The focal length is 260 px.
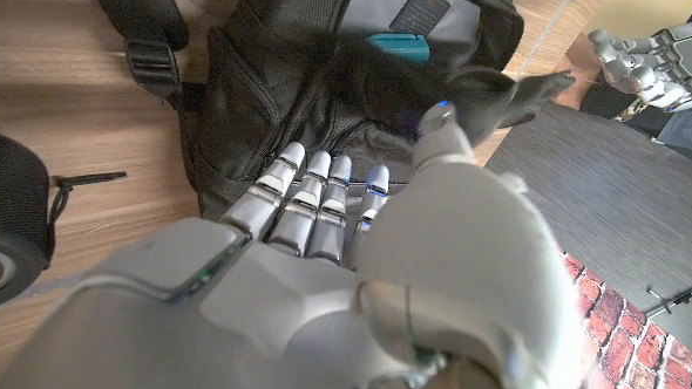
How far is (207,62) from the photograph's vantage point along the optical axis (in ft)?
0.850

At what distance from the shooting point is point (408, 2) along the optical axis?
0.833 ft

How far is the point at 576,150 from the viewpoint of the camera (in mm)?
1589

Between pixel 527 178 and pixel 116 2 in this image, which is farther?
pixel 527 178

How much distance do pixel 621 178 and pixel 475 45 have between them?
1795 mm

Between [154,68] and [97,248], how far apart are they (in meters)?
0.237

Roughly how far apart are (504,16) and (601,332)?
89.6 centimetres

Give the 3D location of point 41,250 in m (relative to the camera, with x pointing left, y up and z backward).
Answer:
(0.225, -0.038, -0.195)

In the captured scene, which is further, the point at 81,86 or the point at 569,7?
the point at 569,7

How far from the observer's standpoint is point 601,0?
25.95 inches

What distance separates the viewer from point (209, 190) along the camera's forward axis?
0.827 feet

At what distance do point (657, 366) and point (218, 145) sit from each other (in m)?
1.175

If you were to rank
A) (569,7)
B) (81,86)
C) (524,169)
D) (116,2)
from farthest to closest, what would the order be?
1. (524,169)
2. (569,7)
3. (81,86)
4. (116,2)

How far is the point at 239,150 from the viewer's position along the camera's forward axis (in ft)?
0.776

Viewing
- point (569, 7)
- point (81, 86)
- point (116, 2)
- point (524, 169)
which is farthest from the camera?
point (524, 169)

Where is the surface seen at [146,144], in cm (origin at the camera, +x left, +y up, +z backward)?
(21.1, 4.8, -27.8)

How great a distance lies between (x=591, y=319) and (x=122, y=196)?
114.0cm

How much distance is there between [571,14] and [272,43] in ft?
2.548

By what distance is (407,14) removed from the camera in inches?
10.35

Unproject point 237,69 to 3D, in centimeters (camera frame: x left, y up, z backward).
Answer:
(8.8, 9.4, -21.4)

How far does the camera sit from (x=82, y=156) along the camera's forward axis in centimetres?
25.3

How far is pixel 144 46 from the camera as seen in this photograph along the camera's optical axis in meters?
0.212

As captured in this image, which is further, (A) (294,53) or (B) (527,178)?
(B) (527,178)
